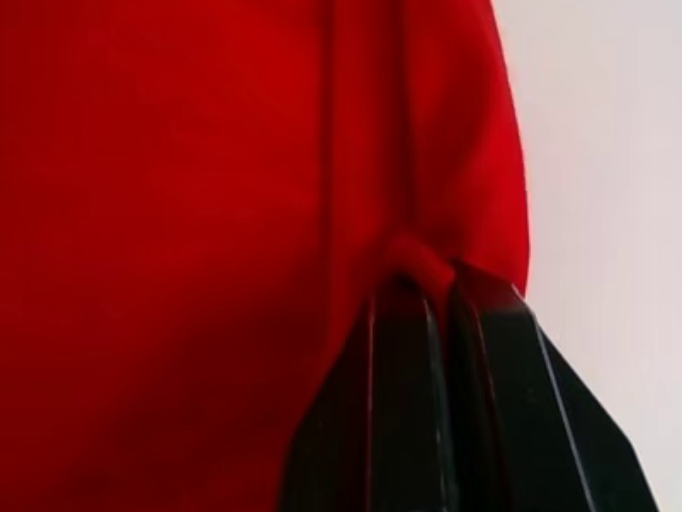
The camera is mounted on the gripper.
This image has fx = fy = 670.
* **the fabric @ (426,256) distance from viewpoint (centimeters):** 9
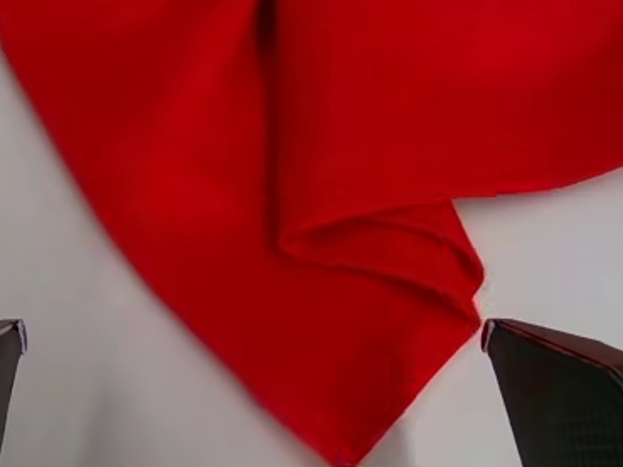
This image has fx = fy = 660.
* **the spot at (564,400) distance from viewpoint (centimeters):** 8
